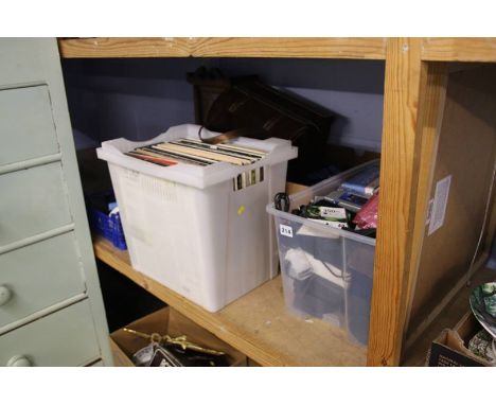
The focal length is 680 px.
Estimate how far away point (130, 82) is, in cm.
237.1
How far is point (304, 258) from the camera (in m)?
1.38
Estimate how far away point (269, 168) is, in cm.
144.2
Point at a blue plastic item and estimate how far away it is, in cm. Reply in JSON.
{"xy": [108, 227], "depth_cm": 173.8}
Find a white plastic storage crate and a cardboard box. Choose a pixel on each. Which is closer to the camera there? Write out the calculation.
White plastic storage crate: pixel (197, 217), depth ≈ 136.1 cm
Cardboard box: pixel (171, 329), depth ≈ 186.6 cm
Comparison: 136.1 < 186.6
Closer: white plastic storage crate
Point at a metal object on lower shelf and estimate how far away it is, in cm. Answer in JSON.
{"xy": [174, 341], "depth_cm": 174.6}
